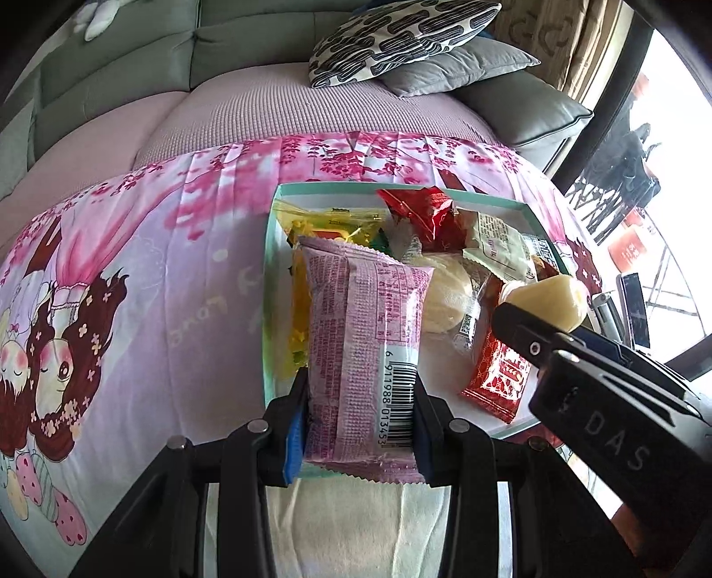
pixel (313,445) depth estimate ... 8.9 centimetres.
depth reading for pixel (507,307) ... 11.5 centimetres.
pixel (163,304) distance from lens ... 18.5 centimetres.
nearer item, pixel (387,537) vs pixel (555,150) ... Pixel (387,537).
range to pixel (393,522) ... 13.3 centimetres.
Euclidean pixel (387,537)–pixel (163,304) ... 24.0 centimetres.
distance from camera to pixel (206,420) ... 15.2 centimetres.
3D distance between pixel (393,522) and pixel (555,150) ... 80.5 centimetres.
